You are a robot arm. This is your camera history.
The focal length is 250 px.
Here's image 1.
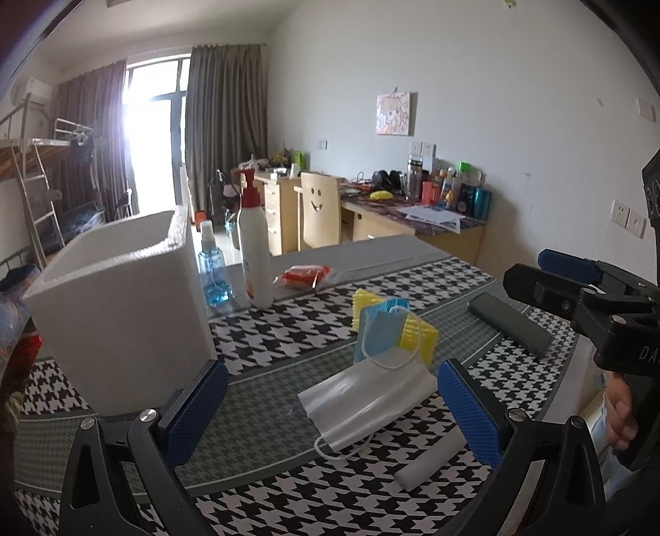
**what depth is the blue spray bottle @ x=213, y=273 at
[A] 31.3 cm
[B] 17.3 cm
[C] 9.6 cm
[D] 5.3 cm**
A

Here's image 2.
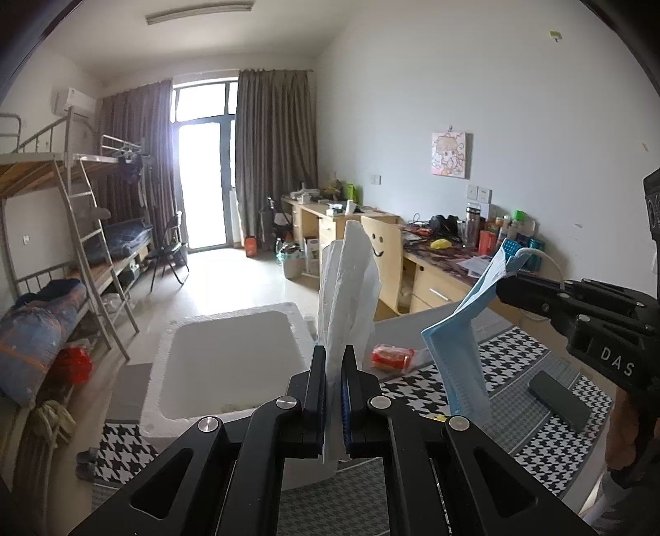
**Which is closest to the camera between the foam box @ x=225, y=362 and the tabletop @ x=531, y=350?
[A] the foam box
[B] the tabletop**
A

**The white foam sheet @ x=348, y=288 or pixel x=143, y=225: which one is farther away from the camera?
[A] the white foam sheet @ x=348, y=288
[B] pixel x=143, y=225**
B

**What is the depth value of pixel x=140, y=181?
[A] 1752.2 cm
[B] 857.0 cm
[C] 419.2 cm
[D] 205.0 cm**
D

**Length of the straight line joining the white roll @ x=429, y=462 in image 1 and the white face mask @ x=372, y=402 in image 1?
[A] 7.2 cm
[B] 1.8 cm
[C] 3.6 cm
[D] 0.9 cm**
A

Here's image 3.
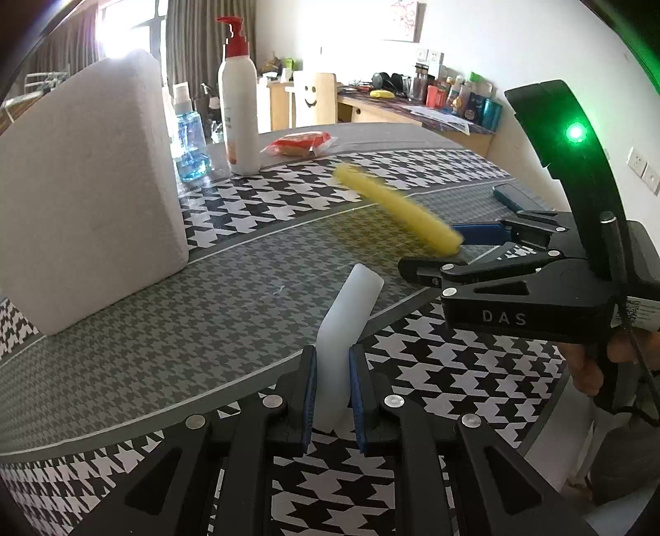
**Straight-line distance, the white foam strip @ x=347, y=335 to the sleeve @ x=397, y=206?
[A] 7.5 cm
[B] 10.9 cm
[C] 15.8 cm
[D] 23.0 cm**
B

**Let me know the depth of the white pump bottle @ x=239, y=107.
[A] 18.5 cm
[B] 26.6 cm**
A

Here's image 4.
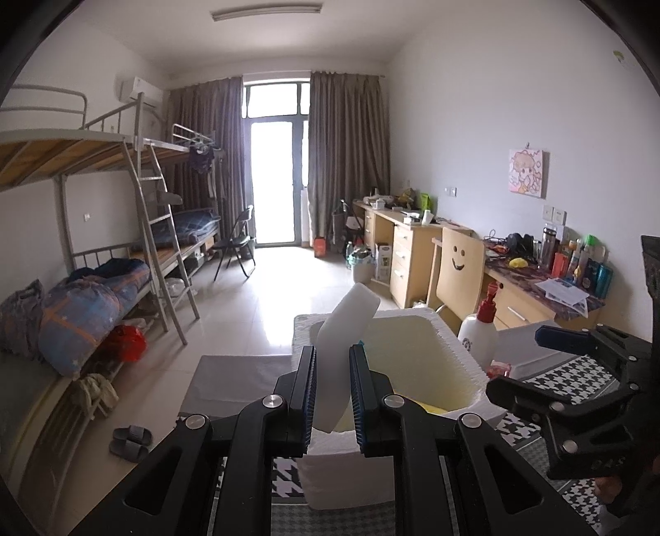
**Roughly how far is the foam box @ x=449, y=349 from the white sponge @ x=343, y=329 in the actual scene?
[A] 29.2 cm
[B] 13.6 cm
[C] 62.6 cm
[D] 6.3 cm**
B

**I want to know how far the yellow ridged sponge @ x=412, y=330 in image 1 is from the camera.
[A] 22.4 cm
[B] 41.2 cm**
A

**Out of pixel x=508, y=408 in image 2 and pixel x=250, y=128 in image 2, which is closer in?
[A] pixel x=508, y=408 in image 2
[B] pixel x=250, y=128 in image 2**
A

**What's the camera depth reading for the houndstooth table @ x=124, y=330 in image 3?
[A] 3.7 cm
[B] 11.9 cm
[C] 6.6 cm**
B

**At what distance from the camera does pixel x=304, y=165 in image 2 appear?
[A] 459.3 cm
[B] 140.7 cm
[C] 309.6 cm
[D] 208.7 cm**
C

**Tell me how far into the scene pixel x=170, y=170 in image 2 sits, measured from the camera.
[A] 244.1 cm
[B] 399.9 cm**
A

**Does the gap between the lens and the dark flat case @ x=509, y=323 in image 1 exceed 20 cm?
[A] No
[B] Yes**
B

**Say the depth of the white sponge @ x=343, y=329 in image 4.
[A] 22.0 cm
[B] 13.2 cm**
B

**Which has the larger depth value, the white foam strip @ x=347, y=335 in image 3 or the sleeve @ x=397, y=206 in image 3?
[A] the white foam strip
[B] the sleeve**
B

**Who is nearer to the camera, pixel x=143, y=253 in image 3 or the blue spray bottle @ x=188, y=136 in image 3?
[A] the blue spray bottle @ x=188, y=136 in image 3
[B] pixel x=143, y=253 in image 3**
B

